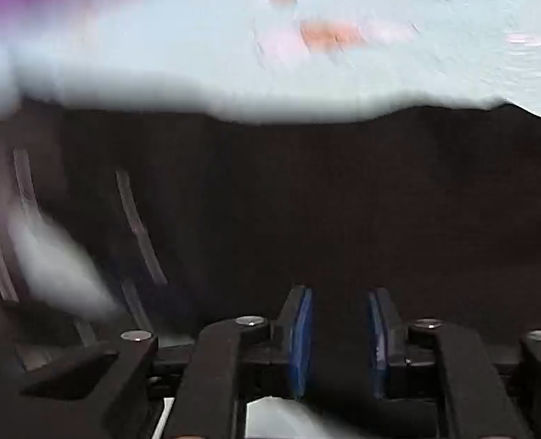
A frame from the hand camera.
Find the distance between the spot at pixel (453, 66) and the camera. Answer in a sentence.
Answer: The z-distance from the camera to the spot at pixel (453, 66) is 46.9 cm.
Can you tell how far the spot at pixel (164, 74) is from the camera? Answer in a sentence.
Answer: The spot at pixel (164, 74) is at a depth of 55.3 cm.
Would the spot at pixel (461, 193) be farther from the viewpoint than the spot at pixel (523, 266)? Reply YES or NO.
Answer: YES.
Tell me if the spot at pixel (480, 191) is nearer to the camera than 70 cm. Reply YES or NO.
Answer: YES.
